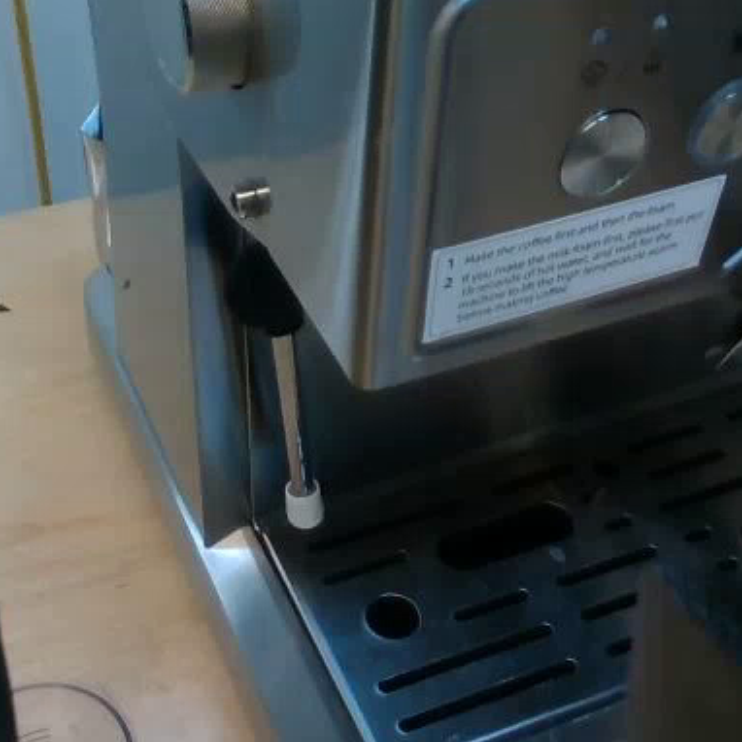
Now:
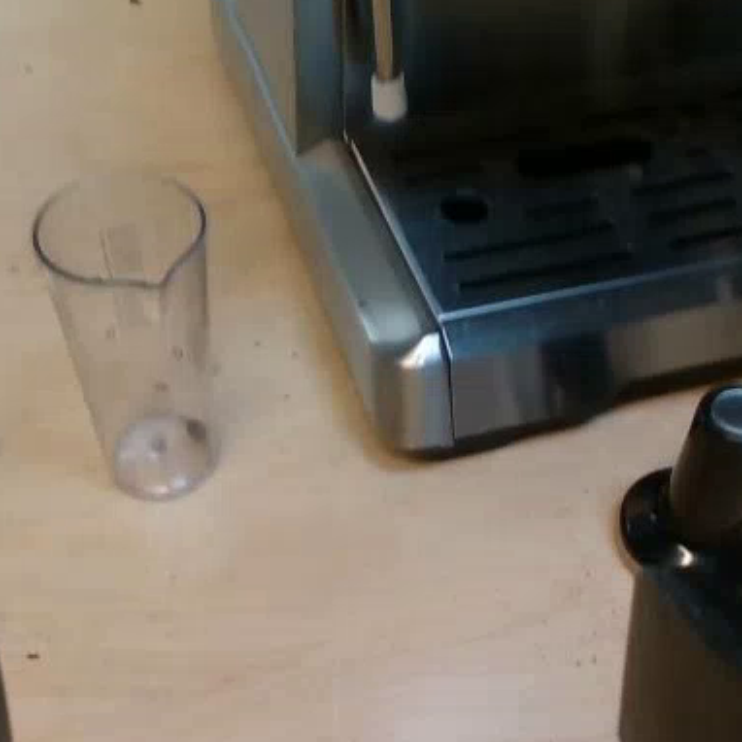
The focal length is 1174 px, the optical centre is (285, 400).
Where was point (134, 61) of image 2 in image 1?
[7, 386]
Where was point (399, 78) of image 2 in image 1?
[314, 491]
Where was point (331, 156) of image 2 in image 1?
[241, 547]
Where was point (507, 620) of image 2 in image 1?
out of view
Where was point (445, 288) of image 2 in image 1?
[386, 730]
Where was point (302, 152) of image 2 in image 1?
[210, 545]
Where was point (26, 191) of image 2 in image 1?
out of view
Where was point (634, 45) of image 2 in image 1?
[540, 405]
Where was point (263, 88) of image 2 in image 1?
[158, 456]
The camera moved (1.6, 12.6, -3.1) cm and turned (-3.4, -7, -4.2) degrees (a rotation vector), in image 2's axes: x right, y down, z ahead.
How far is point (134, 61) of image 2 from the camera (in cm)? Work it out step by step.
Same point in image 1: (7, 386)
Lens distortion: small
Without the rotation = (7, 386) rotated by (3.4, 7, 4.2) degrees = (159, 302)
Shift in y = 302 - 61 = 241 px
Pixels from centre = 302 - 400 = -98 px
Depth = (focal length * move down - pixels from centre * move ahead) / shift = (1174 * 12.6 - (-98) * (-3.1)) / 241 = (14792.4 - 303.8) / 241 = 14488.6 / 241 = 60.1 cm
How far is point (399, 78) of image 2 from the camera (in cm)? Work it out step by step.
Same point in image 1: (314, 491)
Lens distortion: small
Without the rotation = (314, 491) rotated by (3.4, 7, 4.2) degrees = (454, 429)
Shift in y = 429 - 78 = 351 px
Pixels from centre = 429 - 400 = 29 px
Depth = (focal length * move down - pixels from centre * move ahead) / shift = (1174 * 12.6 - 29 * (-3.1)) / 351 = (14792.4 - (-89.9)) / 351 = 14882.3 / 351 = 42.4 cm
